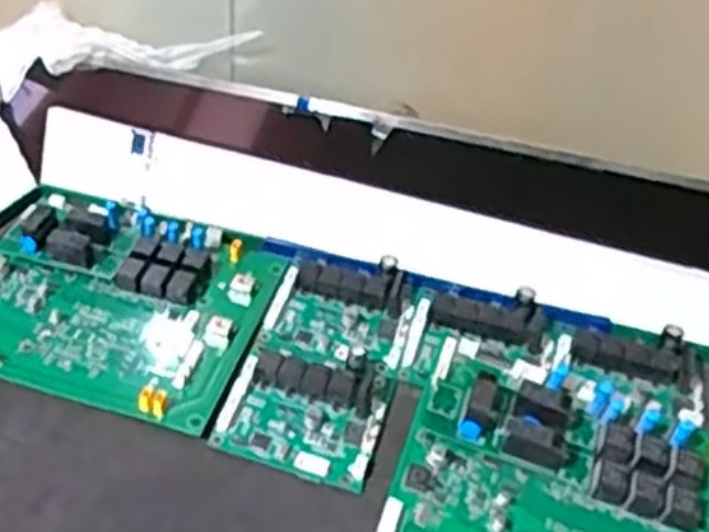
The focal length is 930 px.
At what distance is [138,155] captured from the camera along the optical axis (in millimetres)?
1033

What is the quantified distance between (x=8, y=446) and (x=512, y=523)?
28.8 centimetres

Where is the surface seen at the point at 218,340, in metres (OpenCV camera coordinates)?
(-0.089, 0.049, 0.604)

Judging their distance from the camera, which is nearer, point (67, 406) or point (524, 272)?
point (67, 406)

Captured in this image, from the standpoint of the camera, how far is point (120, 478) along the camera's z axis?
1.717 ft

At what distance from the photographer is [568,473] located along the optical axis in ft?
1.699

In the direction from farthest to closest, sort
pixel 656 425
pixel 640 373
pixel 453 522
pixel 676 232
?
pixel 676 232, pixel 640 373, pixel 656 425, pixel 453 522

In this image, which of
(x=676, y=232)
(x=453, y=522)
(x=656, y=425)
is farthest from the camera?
(x=676, y=232)

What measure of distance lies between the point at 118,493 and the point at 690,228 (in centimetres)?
65.9

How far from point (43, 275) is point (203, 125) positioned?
0.420 metres

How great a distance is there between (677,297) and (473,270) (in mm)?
201

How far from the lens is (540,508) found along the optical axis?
50.4cm

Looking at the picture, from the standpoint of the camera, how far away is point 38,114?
105.2 cm

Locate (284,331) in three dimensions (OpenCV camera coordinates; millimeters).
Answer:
(-48, 44, 623)

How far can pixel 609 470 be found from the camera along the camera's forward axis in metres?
0.517

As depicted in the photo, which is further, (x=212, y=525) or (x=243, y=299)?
(x=243, y=299)

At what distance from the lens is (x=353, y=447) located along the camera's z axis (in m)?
0.555

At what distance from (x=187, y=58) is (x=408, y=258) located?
0.326 m

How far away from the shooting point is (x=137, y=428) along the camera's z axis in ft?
1.805

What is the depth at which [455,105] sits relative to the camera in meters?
1.004

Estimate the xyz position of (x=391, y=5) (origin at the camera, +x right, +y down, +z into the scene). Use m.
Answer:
(0.038, -0.276, 0.997)

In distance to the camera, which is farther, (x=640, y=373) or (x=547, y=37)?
(x=547, y=37)

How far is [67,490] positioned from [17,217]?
239mm
